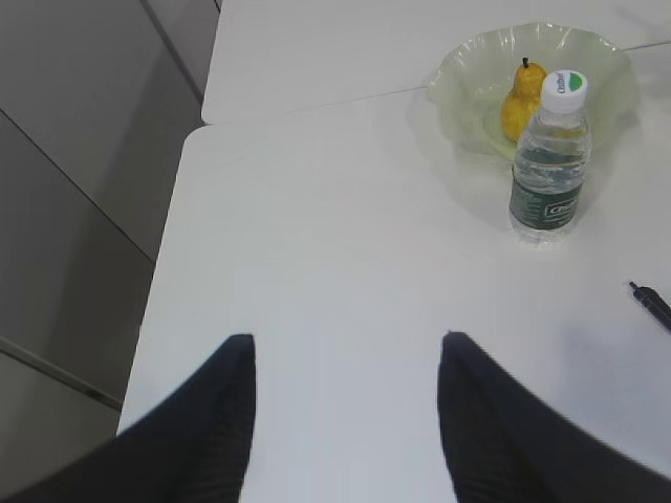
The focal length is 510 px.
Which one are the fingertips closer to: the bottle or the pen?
The bottle.
